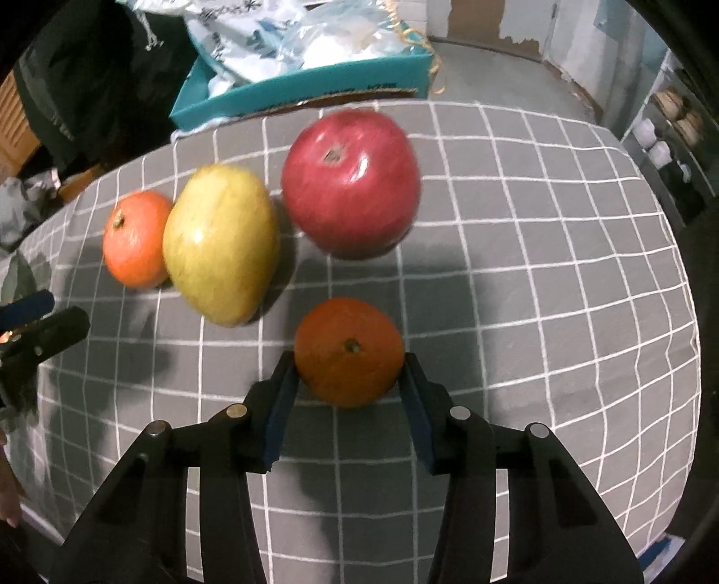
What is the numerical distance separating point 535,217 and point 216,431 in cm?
20.1

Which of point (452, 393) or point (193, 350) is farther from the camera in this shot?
point (193, 350)

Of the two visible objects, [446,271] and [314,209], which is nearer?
[314,209]

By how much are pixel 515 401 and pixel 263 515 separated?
0.151m

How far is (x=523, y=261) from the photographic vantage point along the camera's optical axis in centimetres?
14.3

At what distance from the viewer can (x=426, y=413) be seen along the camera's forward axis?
0.246 ft

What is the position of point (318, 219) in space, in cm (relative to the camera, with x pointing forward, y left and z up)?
(11.8, 1.3, 3.1)

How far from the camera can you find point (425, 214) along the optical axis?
0.158 meters

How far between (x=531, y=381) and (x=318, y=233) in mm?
138

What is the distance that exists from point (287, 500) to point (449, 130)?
252 mm

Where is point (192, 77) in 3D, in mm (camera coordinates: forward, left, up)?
(288, 247, 339)

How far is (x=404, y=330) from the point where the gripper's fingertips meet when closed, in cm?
3.5

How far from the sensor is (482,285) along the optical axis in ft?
0.470

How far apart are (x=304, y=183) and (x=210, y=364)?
11.5 cm

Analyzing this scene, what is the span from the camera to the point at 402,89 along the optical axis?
0.283 metres

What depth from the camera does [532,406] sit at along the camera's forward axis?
11.7 cm

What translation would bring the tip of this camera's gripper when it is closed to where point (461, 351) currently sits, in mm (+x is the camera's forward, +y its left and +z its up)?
(5, -58, 4)

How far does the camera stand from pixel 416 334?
5.54 inches

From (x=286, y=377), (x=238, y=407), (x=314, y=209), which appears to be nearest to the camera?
(x=238, y=407)

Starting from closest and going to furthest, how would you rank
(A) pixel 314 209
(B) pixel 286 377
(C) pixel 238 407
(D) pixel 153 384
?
(C) pixel 238 407, (B) pixel 286 377, (A) pixel 314 209, (D) pixel 153 384

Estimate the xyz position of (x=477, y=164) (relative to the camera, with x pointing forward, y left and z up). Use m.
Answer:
(0.159, -0.088, 0.086)

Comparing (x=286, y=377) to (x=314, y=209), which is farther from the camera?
(x=314, y=209)

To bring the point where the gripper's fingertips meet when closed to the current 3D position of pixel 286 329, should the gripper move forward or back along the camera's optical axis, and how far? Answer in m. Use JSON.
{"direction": "forward", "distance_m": 0.019}

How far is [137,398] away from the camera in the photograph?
5.45 inches

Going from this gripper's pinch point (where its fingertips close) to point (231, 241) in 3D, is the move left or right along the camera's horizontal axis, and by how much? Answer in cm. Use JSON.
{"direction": "left", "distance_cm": 5.0}

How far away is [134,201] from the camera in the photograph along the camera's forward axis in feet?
0.408

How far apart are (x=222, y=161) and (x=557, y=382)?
262 mm
